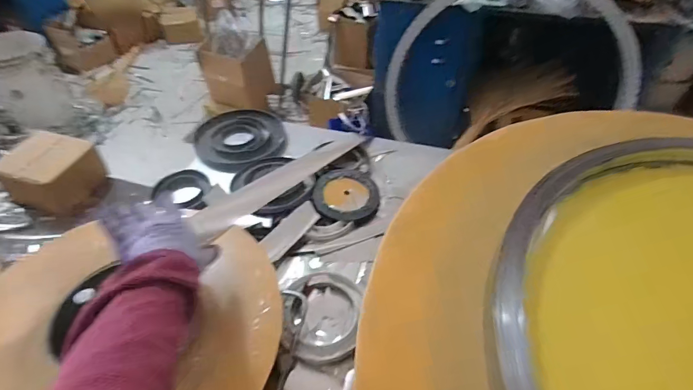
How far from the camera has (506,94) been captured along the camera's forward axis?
1.792m

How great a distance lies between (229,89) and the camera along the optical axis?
179.6 cm

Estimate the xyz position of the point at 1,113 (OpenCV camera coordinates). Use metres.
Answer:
(-1.695, -0.401, 1.932)

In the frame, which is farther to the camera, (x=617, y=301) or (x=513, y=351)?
(x=617, y=301)

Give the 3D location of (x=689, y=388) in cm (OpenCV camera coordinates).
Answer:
(54.3, 30.6, 62.2)

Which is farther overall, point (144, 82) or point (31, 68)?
point (144, 82)

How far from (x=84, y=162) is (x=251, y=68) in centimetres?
79.1

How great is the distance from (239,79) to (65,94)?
36.76 inches

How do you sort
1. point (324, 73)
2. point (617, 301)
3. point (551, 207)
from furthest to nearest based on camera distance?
point (324, 73) > point (617, 301) > point (551, 207)

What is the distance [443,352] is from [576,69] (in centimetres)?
149.0

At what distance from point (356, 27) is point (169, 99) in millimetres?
1136

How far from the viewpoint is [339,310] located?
578 millimetres

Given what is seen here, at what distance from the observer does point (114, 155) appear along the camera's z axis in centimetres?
184.7

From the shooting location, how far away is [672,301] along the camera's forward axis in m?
0.657

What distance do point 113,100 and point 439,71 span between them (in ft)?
5.928

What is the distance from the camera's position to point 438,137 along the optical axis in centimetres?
180.4

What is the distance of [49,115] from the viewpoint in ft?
6.363

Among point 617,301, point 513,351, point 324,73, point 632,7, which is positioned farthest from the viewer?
point 324,73

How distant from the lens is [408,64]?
1.625 metres

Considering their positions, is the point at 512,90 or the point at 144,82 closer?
the point at 512,90

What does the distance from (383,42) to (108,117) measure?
1.547m

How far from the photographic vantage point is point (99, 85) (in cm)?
225.1

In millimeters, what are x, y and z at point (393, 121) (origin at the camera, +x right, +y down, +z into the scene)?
(198, -312, 1666)
